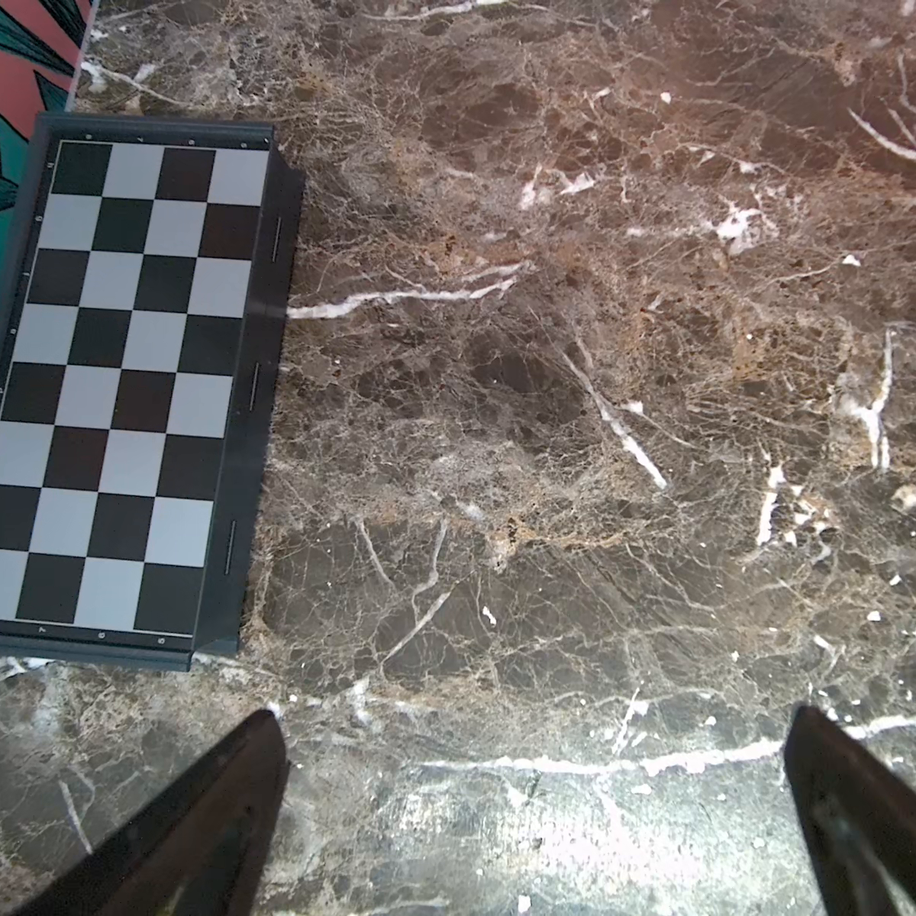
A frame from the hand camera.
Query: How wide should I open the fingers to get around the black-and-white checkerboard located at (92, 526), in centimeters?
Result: Approx. 10.9 centimeters
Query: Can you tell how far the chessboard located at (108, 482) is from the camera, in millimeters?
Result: Approx. 236 millimeters
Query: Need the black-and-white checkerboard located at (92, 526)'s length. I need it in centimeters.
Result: Approx. 22.0 centimeters
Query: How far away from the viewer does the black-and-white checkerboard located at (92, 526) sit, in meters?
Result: Approx. 0.233 meters
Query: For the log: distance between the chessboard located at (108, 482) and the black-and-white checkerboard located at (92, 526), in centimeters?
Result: Approx. 1.9 centimeters
